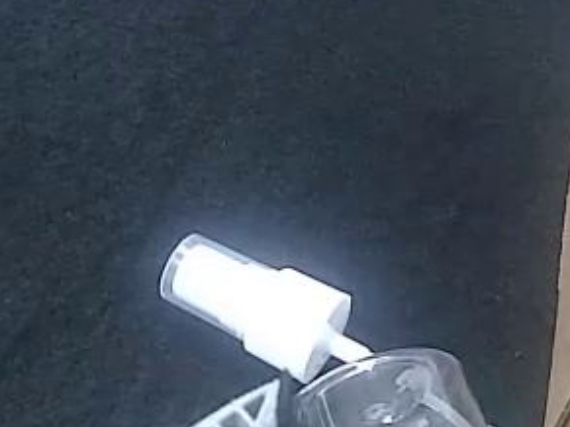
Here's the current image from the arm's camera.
Looking through the camera, the spot at (292, 8) is about 31.9 cm away.
Of the spot at (91, 390) and the spot at (192, 100), the one in front from the camera's view is the spot at (91, 390).
In this image, the depth of the spot at (453, 108) is roughly 29.2 cm.
The spot at (355, 402) lies at roughly 17.6 cm from the camera.
In this image, the depth of the spot at (441, 410) is roughly 17.1 cm.
The scene depth at the spot at (290, 194) is 26.3 cm.
